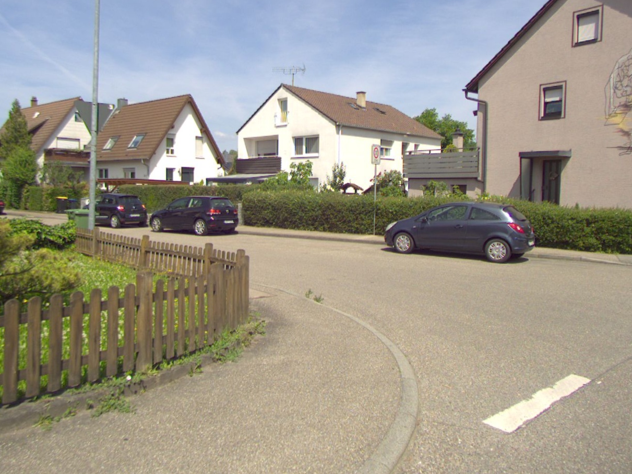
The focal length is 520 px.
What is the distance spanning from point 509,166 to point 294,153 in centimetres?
1546

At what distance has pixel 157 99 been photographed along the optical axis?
42.8 m

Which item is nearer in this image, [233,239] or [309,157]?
[233,239]

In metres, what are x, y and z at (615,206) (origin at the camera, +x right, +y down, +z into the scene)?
(10.22, -1.05, 18.90)

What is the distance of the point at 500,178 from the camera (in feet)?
72.5

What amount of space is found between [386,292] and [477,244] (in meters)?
5.85

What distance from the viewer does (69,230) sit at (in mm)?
10564

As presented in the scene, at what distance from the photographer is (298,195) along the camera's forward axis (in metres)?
20.6

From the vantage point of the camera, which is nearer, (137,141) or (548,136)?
(548,136)

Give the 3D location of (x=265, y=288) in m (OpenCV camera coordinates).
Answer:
(-0.79, 0.76, 8.00)

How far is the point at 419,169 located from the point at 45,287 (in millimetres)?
21375

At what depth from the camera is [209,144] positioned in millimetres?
43124

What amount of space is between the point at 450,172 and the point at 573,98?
5632 mm

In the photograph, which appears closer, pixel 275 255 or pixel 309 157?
pixel 275 255

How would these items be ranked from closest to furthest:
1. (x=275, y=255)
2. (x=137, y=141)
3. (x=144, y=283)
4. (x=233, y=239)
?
(x=144, y=283) → (x=275, y=255) → (x=233, y=239) → (x=137, y=141)

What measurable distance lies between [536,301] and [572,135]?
545 inches

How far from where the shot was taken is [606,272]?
11933 millimetres

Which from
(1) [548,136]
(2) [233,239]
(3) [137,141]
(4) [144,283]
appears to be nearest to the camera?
(4) [144,283]

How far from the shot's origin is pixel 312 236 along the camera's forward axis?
61.7 feet

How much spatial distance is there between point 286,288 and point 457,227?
7233 mm

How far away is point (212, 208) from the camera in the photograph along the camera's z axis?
1934cm

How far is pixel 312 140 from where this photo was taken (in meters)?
33.2

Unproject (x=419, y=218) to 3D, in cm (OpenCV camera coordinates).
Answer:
(279, -50, 1445)
